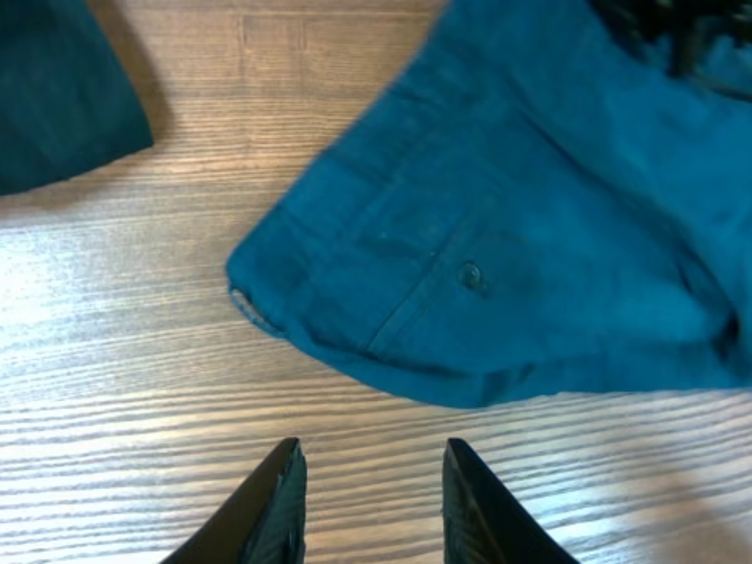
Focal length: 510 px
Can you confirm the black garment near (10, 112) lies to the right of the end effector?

No.

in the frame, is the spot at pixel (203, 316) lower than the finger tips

No.

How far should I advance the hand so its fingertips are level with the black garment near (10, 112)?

About 16.9 cm.

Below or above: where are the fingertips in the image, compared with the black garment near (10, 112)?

Below.

